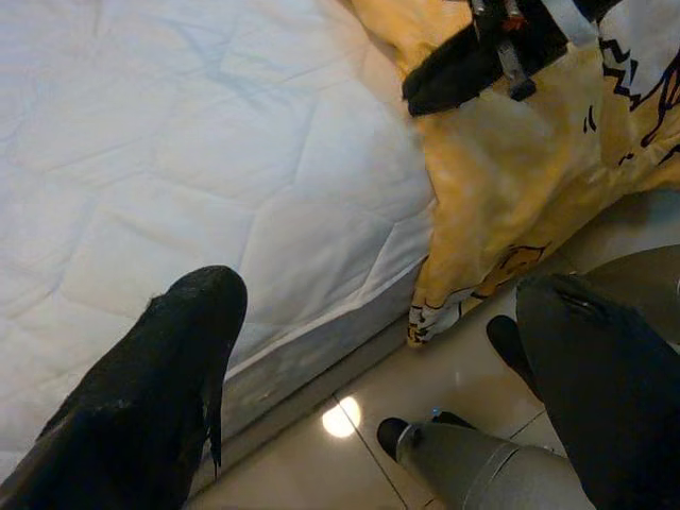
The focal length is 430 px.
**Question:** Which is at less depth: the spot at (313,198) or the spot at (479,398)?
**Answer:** Between the spot at (313,198) and the spot at (479,398), the one closer to the camera is the spot at (313,198).

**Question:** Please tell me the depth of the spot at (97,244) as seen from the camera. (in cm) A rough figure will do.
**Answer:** From the lens, the spot at (97,244) is about 32 cm away.

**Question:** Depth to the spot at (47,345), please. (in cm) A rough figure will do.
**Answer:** From the viewpoint of this photo, the spot at (47,345) is 31 cm away.

